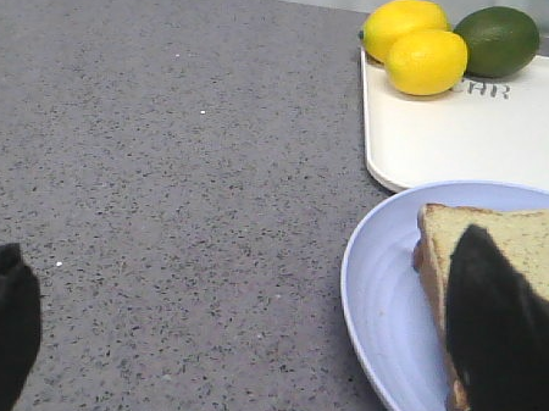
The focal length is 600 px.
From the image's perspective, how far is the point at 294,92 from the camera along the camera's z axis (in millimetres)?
528

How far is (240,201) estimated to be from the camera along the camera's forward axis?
0.401 meters

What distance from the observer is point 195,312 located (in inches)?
12.75

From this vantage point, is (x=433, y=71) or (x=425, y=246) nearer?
(x=425, y=246)

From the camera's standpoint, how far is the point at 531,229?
32.3cm

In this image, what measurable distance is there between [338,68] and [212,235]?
0.273m

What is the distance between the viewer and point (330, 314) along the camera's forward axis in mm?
336

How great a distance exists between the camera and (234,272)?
350 millimetres

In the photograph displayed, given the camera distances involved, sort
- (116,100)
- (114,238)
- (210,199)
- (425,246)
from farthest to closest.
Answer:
(116,100), (210,199), (114,238), (425,246)

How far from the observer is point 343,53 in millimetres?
603

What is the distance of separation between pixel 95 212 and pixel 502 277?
31.9 cm

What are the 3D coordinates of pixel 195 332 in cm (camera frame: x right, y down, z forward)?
(-4.1, 6.5, 31.4)

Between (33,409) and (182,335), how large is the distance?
75mm

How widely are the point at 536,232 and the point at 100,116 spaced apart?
0.317m

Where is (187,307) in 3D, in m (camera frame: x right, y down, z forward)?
(-0.047, 0.055, 0.325)

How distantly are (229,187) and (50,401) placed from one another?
0.182m

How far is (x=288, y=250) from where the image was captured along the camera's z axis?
36.9cm

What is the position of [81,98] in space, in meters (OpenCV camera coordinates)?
(-0.156, -0.087, 0.476)

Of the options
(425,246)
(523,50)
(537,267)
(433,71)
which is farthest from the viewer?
(523,50)

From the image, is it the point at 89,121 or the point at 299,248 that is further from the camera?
the point at 89,121

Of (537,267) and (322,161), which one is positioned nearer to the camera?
(537,267)

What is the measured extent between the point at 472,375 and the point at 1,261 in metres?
0.074

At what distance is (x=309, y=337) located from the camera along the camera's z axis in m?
0.321
